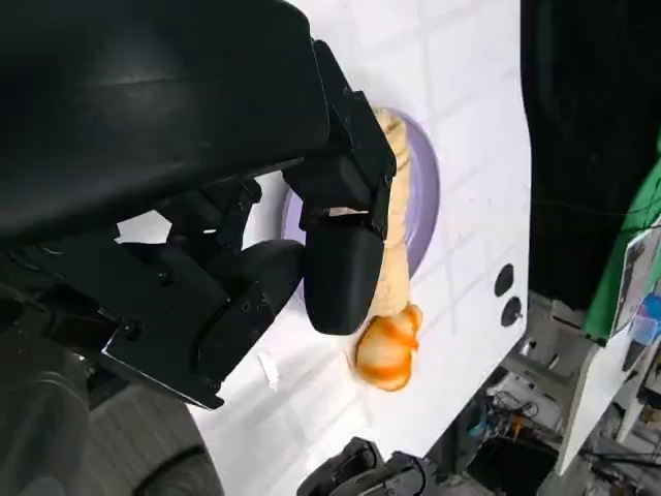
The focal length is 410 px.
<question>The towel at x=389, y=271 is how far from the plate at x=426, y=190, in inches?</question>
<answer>I get 4.7 in.</answer>
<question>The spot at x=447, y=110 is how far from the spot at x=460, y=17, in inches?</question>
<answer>I get 3.6 in.</answer>
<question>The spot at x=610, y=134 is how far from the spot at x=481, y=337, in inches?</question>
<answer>I get 17.9 in.</answer>
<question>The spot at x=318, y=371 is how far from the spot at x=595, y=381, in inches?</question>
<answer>I get 38.6 in.</answer>
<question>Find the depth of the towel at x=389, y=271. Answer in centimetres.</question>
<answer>Somewhere near 34.8 cm.</answer>
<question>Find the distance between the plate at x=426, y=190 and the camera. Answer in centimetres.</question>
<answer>Close to 42.4 cm.</answer>
